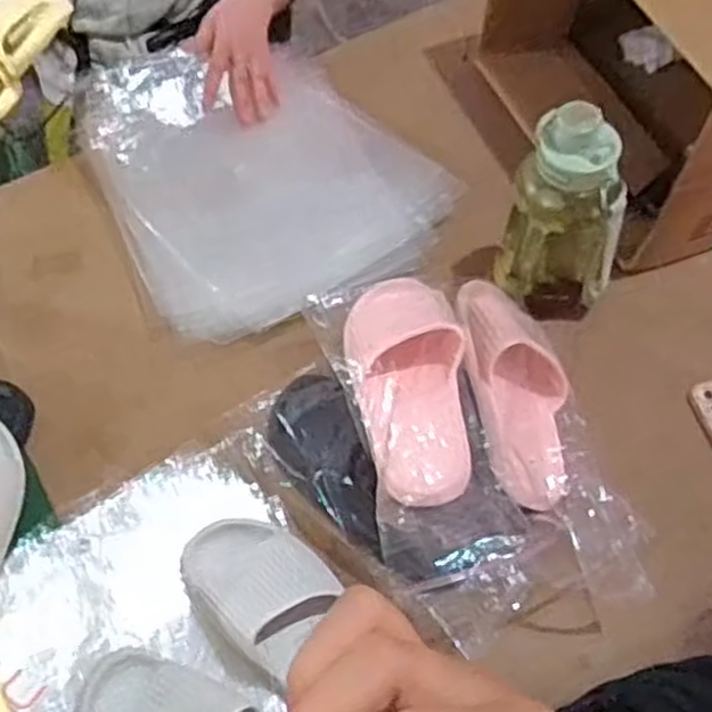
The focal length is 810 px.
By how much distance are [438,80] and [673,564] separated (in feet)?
2.259

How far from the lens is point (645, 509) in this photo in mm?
784

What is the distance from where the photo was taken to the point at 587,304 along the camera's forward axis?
35.04 inches

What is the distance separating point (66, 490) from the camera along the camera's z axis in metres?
0.769

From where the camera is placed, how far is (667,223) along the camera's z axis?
86.9 centimetres

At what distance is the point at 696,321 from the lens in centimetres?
89.6

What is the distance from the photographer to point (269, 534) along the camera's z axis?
0.721 metres

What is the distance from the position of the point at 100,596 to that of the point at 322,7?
1.740m

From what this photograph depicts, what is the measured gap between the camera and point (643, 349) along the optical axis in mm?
880

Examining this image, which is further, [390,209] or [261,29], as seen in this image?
[261,29]

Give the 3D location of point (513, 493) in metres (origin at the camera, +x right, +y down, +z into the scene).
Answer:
(0.140, 0.128, 0.721)

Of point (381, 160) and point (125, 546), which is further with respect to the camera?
point (381, 160)

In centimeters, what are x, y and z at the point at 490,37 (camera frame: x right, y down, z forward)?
(16.0, -37.7, 109.1)

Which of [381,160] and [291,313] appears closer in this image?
[291,313]

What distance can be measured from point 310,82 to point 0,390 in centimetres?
54.4

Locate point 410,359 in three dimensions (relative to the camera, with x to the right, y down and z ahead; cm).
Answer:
(4.7, 0.9, 73.1)

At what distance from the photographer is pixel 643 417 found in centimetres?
84.6

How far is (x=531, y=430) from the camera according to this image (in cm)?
74.2

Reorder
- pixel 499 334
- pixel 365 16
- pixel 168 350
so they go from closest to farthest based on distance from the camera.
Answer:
1. pixel 499 334
2. pixel 168 350
3. pixel 365 16

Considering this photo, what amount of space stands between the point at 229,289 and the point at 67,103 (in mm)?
494

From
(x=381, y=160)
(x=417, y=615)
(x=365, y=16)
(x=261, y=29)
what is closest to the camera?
(x=417, y=615)

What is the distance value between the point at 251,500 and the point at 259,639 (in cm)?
14.9

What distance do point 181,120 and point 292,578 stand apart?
608mm
